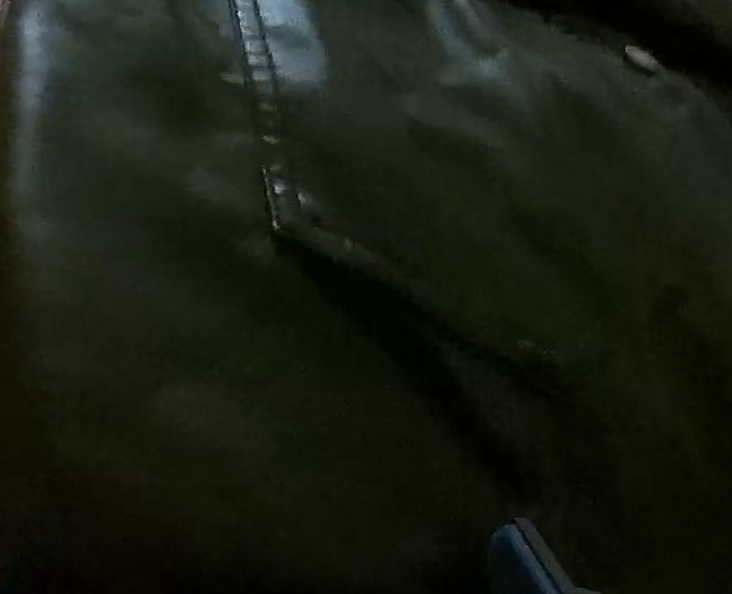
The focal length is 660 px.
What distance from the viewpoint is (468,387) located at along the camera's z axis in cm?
13.3

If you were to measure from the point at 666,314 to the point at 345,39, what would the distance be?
11.7cm

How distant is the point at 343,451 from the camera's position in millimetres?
114

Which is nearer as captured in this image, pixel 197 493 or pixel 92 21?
pixel 197 493

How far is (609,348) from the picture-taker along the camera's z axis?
0.515 ft

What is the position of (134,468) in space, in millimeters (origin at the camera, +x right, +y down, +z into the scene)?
(-36, 27, 95)

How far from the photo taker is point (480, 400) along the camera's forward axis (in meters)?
0.13

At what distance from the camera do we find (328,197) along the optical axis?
141 mm

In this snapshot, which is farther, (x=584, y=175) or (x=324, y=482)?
(x=584, y=175)

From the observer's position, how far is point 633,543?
5.46 inches

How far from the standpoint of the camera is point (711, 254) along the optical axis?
0.638ft

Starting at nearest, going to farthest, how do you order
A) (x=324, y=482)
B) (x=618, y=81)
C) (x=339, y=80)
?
(x=324, y=482) → (x=339, y=80) → (x=618, y=81)

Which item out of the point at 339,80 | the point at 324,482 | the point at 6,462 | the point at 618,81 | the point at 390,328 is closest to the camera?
the point at 6,462

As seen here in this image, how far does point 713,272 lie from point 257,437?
0.16 m

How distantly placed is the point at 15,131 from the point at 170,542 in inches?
3.38

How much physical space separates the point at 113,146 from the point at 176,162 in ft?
0.04

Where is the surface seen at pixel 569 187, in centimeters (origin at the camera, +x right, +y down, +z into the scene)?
(5.7, -3.1, 17.7)

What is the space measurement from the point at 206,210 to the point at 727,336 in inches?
6.07

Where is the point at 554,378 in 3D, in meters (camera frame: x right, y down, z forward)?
(0.043, 0.017, 0.144)

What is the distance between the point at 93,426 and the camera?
9.6 cm

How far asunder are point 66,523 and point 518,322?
102mm

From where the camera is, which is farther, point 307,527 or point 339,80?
point 339,80

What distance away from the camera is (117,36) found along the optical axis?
0.468 feet
